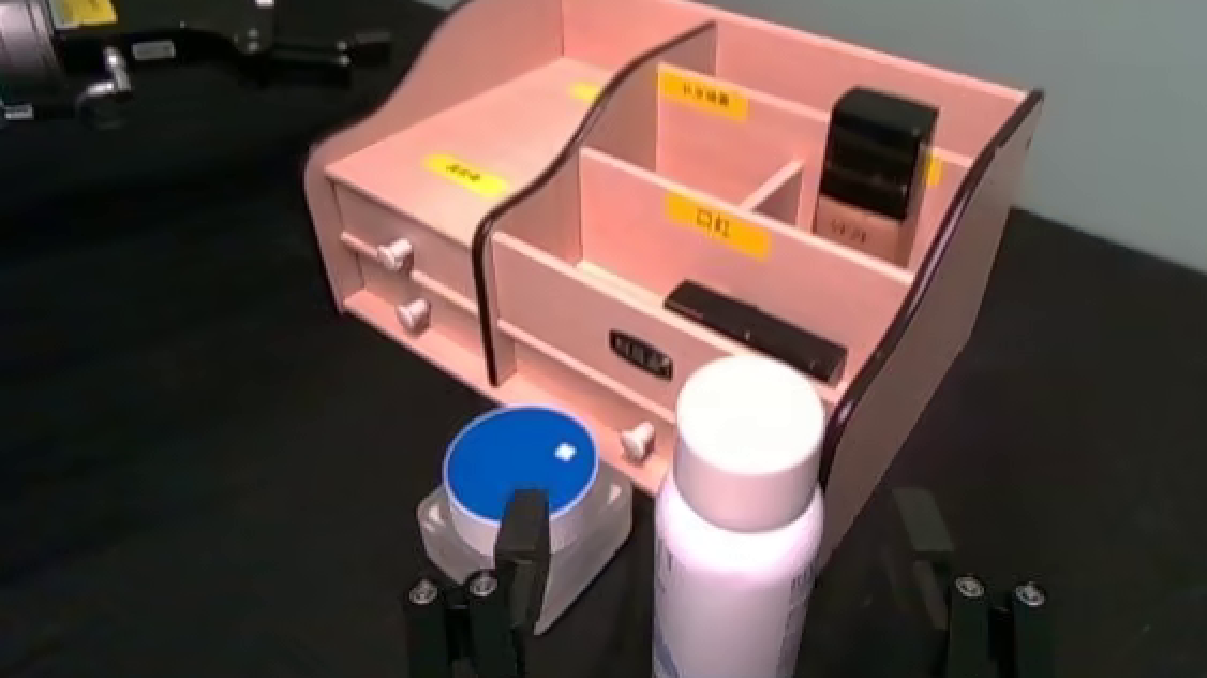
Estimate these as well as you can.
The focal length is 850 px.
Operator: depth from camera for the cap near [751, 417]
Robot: 19.6 cm
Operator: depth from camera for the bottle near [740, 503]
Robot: 19.2 cm
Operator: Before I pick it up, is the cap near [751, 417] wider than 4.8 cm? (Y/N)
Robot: N
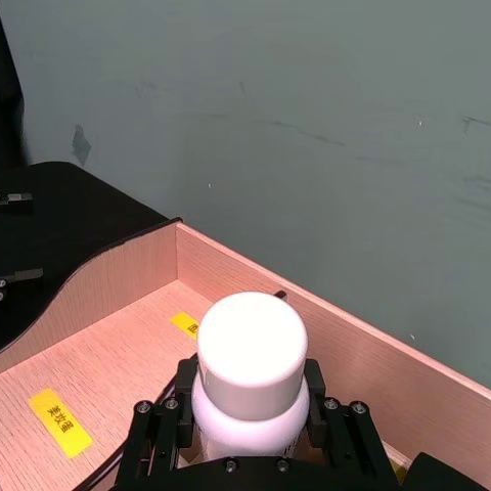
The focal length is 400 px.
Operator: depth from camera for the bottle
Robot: 11.4 cm
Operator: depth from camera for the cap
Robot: 12.3 cm
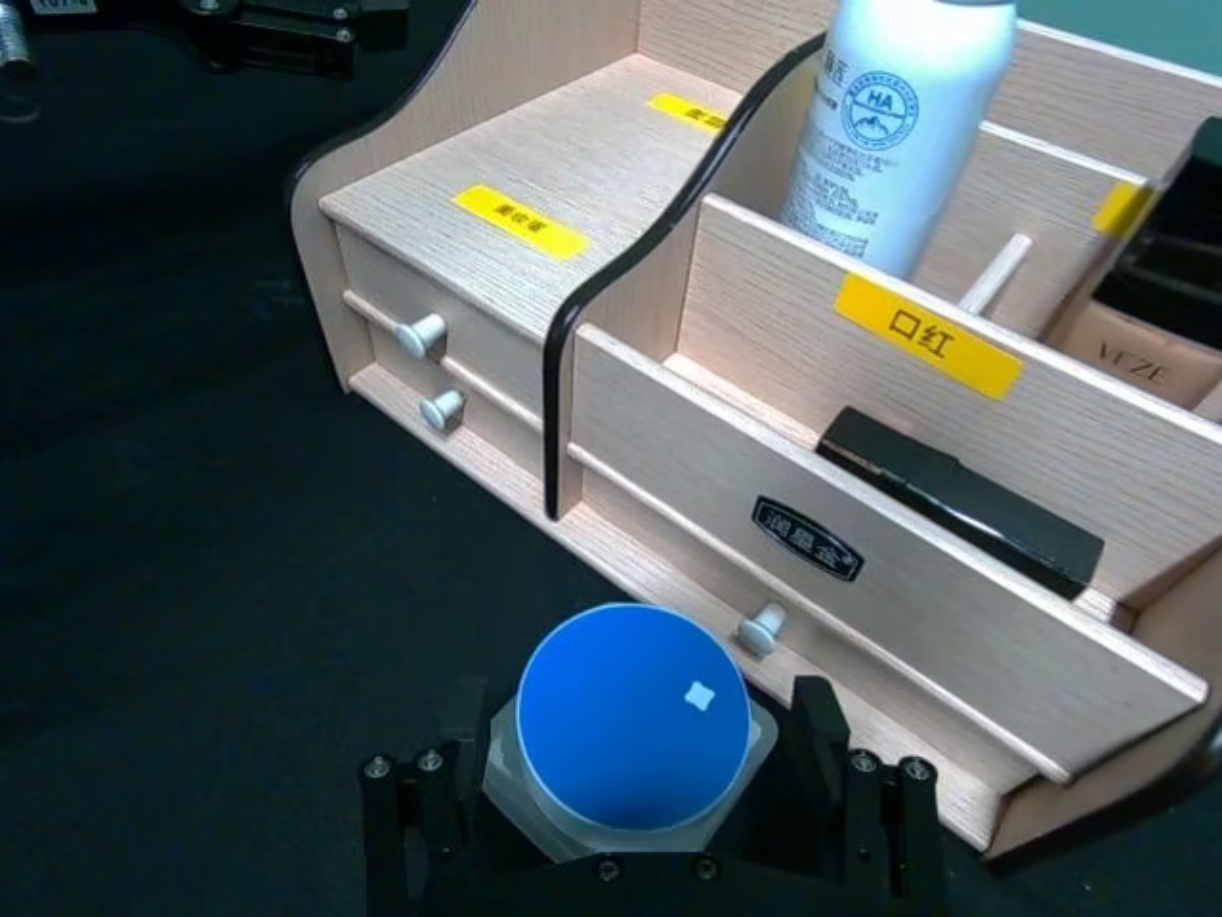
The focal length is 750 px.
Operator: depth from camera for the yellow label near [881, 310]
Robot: 20.0 cm
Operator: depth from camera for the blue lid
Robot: 16.9 cm
